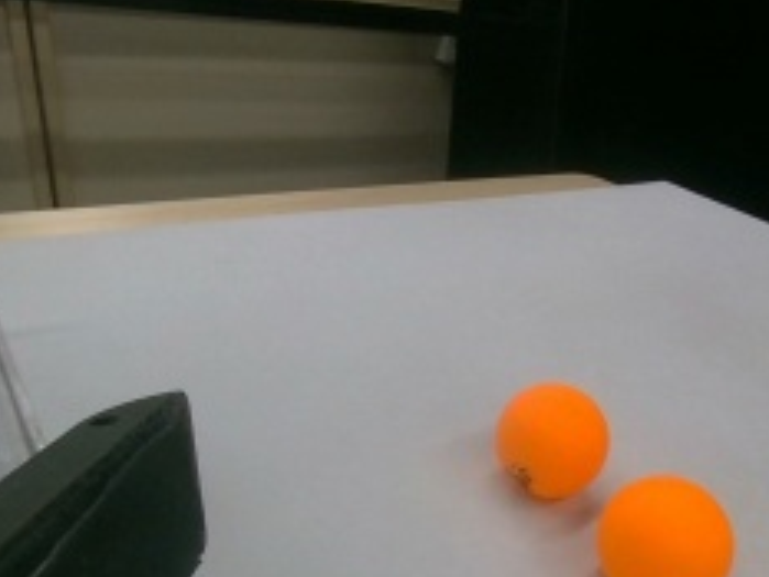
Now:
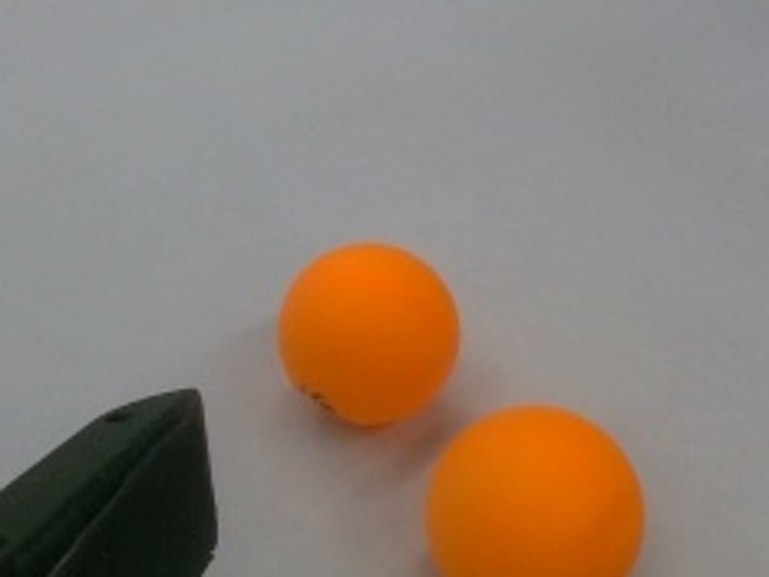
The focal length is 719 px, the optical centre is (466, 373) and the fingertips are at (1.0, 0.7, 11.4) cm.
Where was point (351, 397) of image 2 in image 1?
[545, 469]
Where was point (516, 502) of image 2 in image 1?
[661, 520]
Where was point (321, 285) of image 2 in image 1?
[527, 401]
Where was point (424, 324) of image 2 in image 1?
[591, 431]
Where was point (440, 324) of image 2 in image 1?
[600, 433]
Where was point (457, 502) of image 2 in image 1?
[617, 530]
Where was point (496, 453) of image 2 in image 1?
[649, 494]
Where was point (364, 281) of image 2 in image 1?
[555, 400]
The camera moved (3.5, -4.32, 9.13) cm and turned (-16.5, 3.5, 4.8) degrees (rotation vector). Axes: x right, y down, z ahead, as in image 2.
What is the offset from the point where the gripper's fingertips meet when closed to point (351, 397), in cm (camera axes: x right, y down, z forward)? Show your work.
Same point in image 1: (545, 469)
Lens distortion: small
Without the rotation = (545, 469) rotated by (16.5, -3.5, -4.8) degrees = (500, 256)
Shift in x = 500 - 351 = 149 px
Pixels from centre = 500 - 466 = 34 px
Depth = (focal length * move right - pixels from centre * move ahead) / shift = (719 * 3.5 - 34 * 9.13) / 149 = (2516.5 - 310.42) / 149 = 2206.08 / 149 = 14.8 cm
Right of the camera = (x - centre x) * depth / focal length = (351 - 466) * 14.8 / 719 = -2.4 cm
Down from the camera = (y - centre y) * depth / focal length = (397 - 373) * 14.8 / 719 = 0.5 cm
Offset = (right, down, depth) - fingertips = (-2.4, 0.5, 14.8) - (1.0, 0.7, 11.4) = (-3.4, -0.2, 3.4) cm
Would the fingertips close on that exact spot? no
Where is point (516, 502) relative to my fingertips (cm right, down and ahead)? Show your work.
Same point in image 1: (661, 520)
Lens distortion: small
Without the rotation = (661, 520) rotated by (16.5, -3.5, -4.8) degrees = (615, 296)
Shift in y = 296 - 502 = -206 px
Pixels from centre = 296 - 373 = -77 px
Depth = (focal length * move down - pixels from centre * move ahead) / shift = (719 * (-4.32) - (-77) * 9.13) / (-206) = (-3106.08 - (-703.01)) / (-206) = -2403.07 / (-206) = 11.7 cm
Right of the camera = (x - centre x) * depth / focal length = (516 - 466) * 11.7 / 719 = 0.8 cm
Down from the camera = (y - centre y) * depth / focal length = (502 - 373) * 11.7 / 719 = 2.1 cm
Offset = (right, down, depth) - fingertips = (0.8, 2.1, 11.7) - (1.0, 0.7, 11.4) = (-0.2, 1.4, 0.3) cm
Would the fingertips close on that exact spot? maybe
